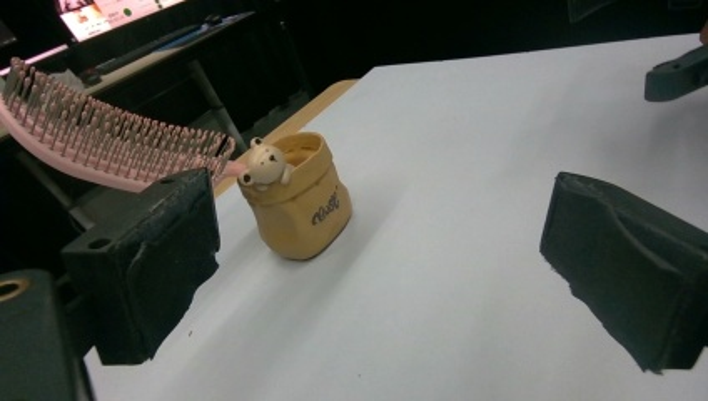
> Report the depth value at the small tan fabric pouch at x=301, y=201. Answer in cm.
27.4 centimeters or so.
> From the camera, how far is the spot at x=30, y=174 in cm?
The camera is 126.8 centimeters from the spot at x=30, y=174.
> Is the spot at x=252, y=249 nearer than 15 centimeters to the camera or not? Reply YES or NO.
NO
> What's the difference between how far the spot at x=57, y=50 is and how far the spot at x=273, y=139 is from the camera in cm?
Estimated 70.8 centimeters.
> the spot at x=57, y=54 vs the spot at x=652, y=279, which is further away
It's the spot at x=57, y=54.
